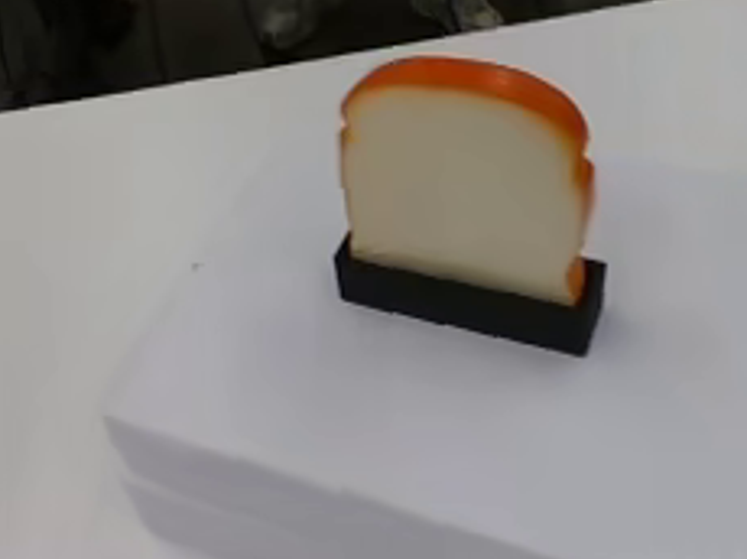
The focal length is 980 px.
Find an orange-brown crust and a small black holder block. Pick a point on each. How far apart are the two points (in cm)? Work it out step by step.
Orange-brown crust: at (472, 79), depth: about 35.8 cm
Small black holder block: at (469, 297), depth: about 42.7 cm
Offset across the image: about 8.5 cm
Depth offset = 42.7 - 35.8 = 6.9 cm
Distance = sqrt(offset across the image^2 + depth offset^2) = sqrt(8.5^2 + 6.9^2) = 10.9 cm
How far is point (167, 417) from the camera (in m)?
0.440
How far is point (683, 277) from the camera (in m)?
0.443
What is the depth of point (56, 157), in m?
0.735
